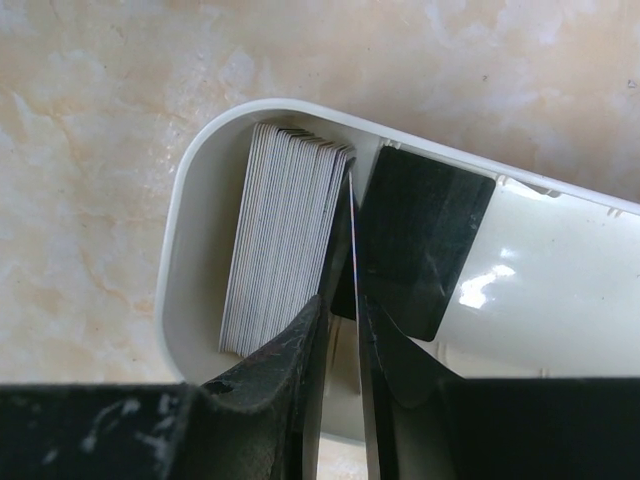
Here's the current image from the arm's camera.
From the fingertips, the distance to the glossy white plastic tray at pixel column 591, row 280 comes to 13.2 cm.
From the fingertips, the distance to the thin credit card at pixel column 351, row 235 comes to 3.3 cm.
